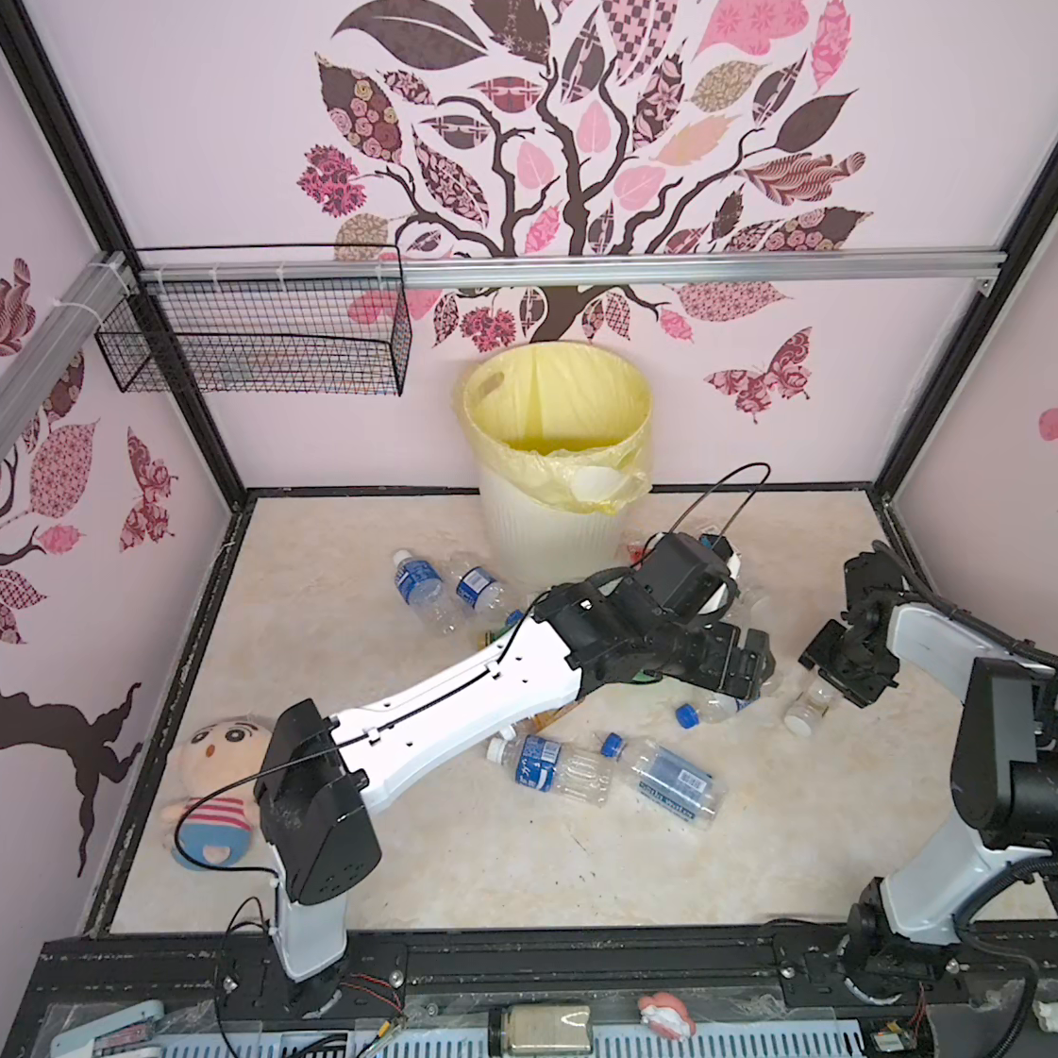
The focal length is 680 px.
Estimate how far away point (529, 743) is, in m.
0.869
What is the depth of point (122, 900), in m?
0.803
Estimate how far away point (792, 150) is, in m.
0.854
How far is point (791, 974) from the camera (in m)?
0.750
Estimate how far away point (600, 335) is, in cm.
106.0
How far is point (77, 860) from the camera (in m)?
0.840
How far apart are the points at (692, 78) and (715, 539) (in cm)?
54.1
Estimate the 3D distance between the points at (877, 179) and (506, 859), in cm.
99.0
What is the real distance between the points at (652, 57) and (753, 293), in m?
0.354
